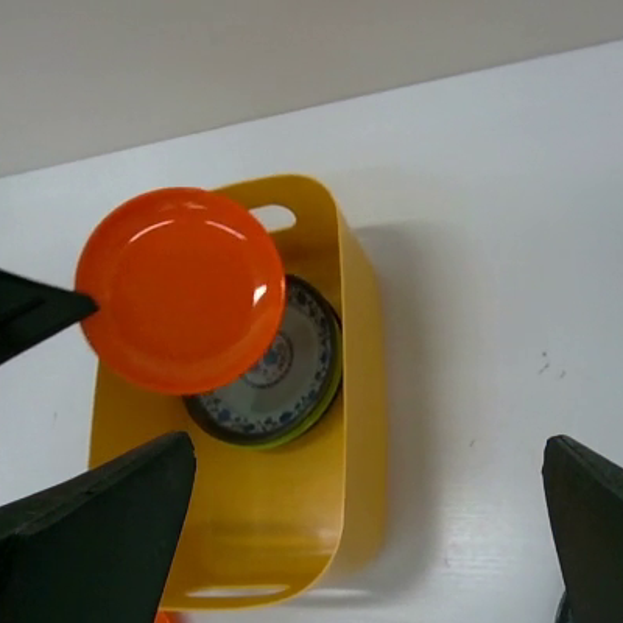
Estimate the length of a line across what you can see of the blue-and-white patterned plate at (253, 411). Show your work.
Physical size ≈ 14.3 cm
Endpoints: (222, 438), (331, 308)
Size in pixels = √((331 - 222)² + (438 - 308)²) = 170 px
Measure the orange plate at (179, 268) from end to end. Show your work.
Physical size ≈ 14.8 cm
Endpoints: (180, 189), (180, 394)
Size in pixels = 394 - 189 = 205 px
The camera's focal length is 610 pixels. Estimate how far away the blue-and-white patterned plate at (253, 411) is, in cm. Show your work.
Distance = focal length × physical size / size in pixels = 610 × 14.3 / 170 = 51.3 cm
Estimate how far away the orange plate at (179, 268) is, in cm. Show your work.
Distance = focal length × physical size / size in pixels = 610 × 14.8 / 205 = 44.0 cm
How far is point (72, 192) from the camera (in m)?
0.72
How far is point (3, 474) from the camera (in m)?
0.63
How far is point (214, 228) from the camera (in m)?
0.45
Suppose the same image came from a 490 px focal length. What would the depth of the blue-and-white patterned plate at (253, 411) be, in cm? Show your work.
Distance = focal length × physical size / size in pixels = 490 × 14.3 / 170 = 41.2 cm
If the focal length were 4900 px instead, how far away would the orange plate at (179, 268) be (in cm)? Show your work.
Distance = focal length × physical size / size in pixels = 4900 × 14.8 / 205 = 353.8 cm
